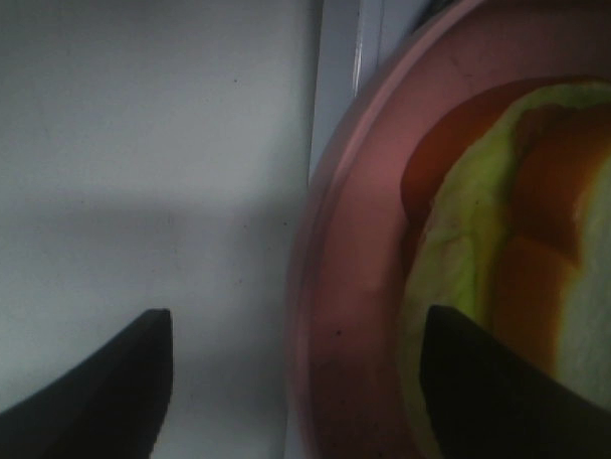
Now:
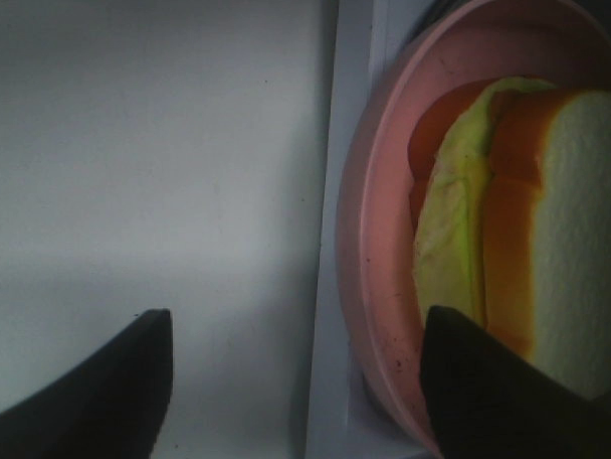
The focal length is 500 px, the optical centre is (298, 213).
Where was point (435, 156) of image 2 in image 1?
[432, 202]
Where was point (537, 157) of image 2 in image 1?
[575, 218]
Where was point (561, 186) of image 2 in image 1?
[610, 256]
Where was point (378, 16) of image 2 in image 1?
[365, 2]
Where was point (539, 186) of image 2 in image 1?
[575, 260]
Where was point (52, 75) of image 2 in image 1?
out of view
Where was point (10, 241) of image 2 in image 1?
out of view
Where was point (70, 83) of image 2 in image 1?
out of view
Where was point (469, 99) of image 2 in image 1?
[490, 119]
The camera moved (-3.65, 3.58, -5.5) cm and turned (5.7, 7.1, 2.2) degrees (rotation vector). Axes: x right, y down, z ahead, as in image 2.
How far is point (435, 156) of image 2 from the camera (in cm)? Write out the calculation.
Match in image 1: (432, 202)
Lens distortion: small
Corrected for the turn = (432, 202) rotated by (-5.7, -7.1, -2.2) degrees = (368, 248)
Shift in y = 248 - 156 = 92 px
Pixels from centre = 248 - 213 = 35 px
Depth = (focal length · move down - pixels from centre · move ahead) / shift = (500 · 3.58 - 35 · (-5.5)) / 92 = (1790 - (-192.5)) / 92 = 1982.5 / 92 = 21.5 cm
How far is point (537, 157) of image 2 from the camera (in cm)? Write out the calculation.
Match in image 1: (575, 218)
Lens distortion: small
Corrected for the turn = (575, 218) rotated by (-5.7, -7.1, -2.2) degrees = (501, 257)
Shift in y = 257 - 157 = 100 px
Pixels from centre = 257 - 213 = 44 px
Depth = (focal length · move down - pixels from centre · move ahead) / shift = (500 · 3.58 - 44 · (-5.5)) / 100 = (1790 - (-242)) / 100 = 2032 / 100 = 20.3 cm
